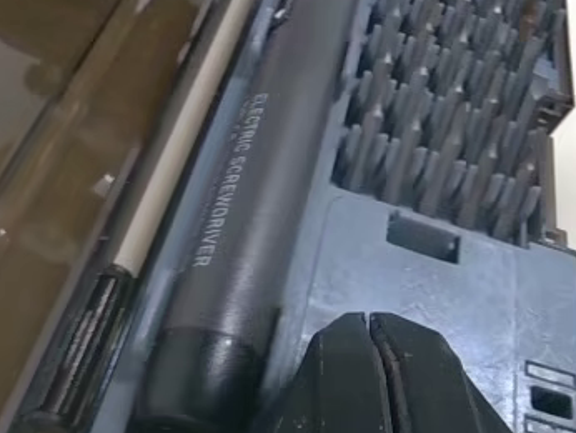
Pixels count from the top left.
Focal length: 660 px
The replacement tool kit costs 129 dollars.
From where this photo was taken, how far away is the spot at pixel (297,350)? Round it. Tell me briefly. Estimated at 10 cm.
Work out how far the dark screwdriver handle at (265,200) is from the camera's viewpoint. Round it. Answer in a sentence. It's roughly 12 cm from the lens.
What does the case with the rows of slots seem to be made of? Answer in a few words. Grey plastic, it seems
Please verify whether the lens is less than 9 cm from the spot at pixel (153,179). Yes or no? no
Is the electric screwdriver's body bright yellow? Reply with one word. No
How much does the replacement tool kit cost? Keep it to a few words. 129 dollars
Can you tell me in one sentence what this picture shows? A dark, labelled electric screwdriver lies in a grey case beside rows of upright slots, with the dark tips of a gripper at the bottom edge.
